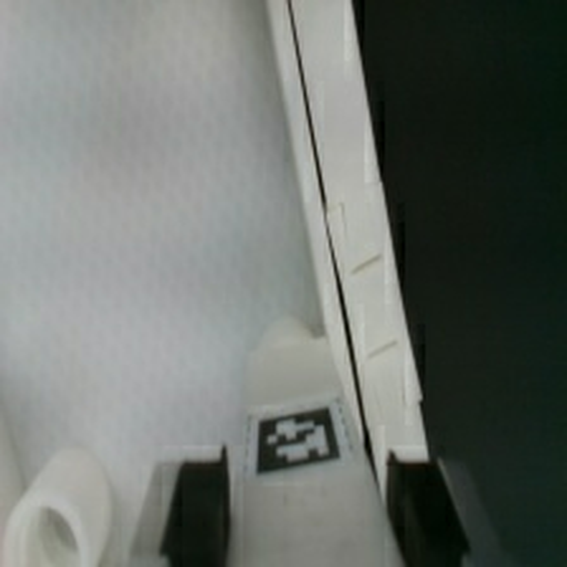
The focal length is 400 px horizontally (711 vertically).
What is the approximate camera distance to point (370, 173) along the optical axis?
148mm

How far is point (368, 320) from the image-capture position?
154 millimetres

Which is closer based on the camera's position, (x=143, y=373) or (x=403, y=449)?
(x=403, y=449)

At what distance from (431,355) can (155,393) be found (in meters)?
0.13

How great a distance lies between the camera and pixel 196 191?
0.579 feet

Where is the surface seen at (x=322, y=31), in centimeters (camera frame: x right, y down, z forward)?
(1.3, -5.0, 14.4)

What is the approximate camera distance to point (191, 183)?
176mm

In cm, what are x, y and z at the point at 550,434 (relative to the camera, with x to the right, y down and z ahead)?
(11.8, 3.9, 17.9)

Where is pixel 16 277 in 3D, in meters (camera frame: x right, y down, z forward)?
(-0.126, 0.000, 0.186)

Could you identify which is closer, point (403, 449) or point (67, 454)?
point (403, 449)

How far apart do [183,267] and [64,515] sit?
7.2 cm

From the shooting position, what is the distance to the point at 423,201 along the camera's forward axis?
0.17 m

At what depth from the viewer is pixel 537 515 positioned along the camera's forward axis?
0.18m

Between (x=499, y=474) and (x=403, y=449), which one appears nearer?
(x=403, y=449)

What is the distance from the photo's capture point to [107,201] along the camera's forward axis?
0.18 meters

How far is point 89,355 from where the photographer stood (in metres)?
0.19

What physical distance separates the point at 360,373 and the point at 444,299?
0.154ft

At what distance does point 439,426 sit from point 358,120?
90mm

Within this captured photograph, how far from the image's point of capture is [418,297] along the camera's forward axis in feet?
0.58

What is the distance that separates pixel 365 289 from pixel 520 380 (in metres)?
0.08

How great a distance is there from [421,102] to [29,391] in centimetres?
19.4
